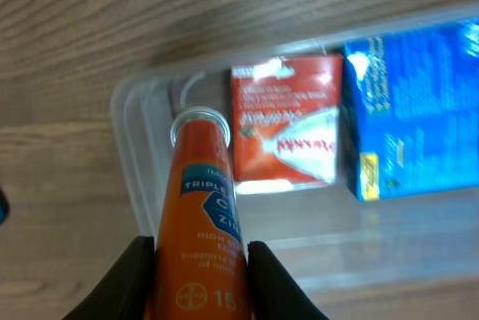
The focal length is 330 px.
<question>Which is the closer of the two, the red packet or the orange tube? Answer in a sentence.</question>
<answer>In the comparison between the red packet and the orange tube, the closer to the camera is the orange tube.</answer>
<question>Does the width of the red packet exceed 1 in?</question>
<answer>yes</answer>
